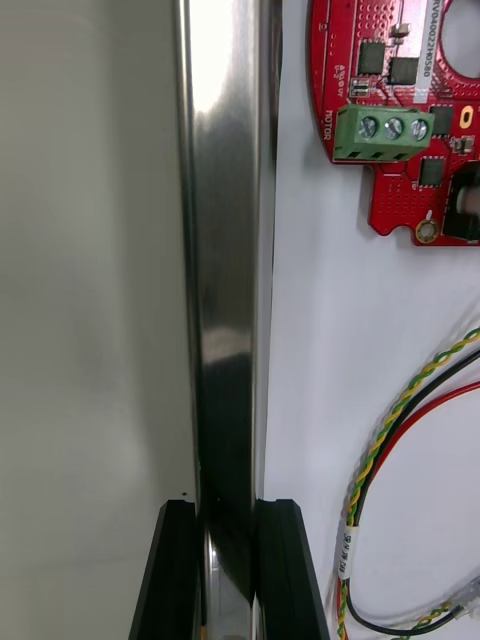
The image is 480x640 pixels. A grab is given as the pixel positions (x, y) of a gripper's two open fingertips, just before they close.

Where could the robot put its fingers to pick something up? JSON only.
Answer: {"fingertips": [[368, 205], [385, 61]]}

